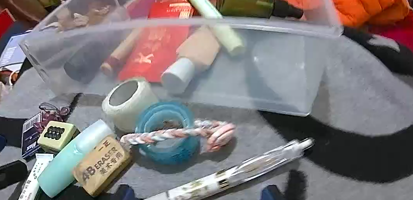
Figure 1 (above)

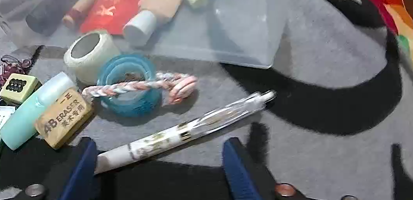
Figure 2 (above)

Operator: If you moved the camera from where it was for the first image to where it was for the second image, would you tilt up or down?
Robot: Down.
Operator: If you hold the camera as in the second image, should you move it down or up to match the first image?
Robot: Up.
